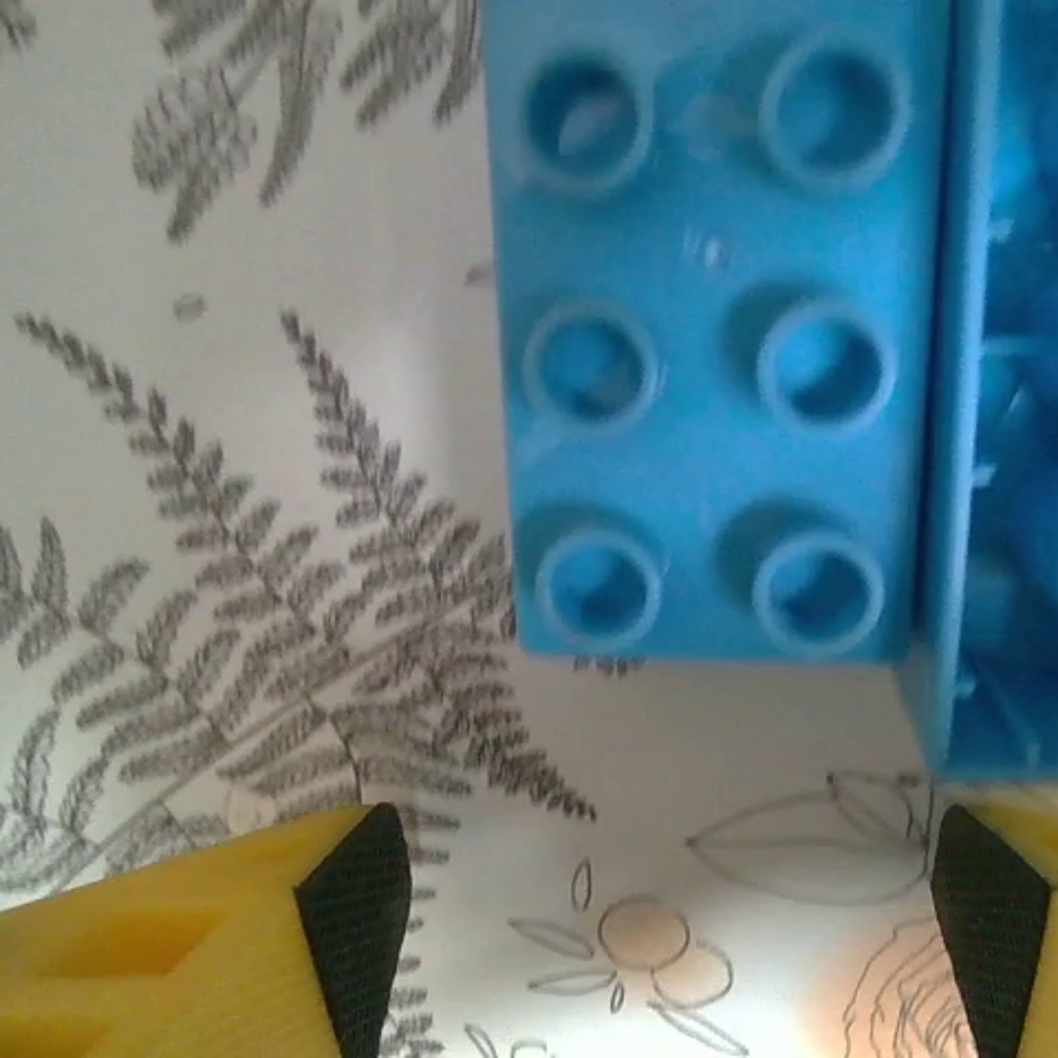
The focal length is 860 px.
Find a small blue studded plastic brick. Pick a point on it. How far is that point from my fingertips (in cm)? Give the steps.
Where the fingertips would meet: pixel (676, 844), depth ≈ 9.4 cm
Small blue studded plastic brick: pixel (719, 170), depth ≈ 5.8 cm
Forward = object depth − fingertip depth = 5.8 − 9.4 = -3.6 cm
Right of the fingertips ≈ 0.2 cm
Down from the fingertips ≈ -5.9 cm
Total distance = √(forward² + right² + down²) = √((-3.6)² + 0.2² + (-5.9)²) = 6.9 cm
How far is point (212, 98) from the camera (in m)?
0.079
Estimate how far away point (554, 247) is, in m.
0.061
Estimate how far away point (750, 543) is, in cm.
6.5
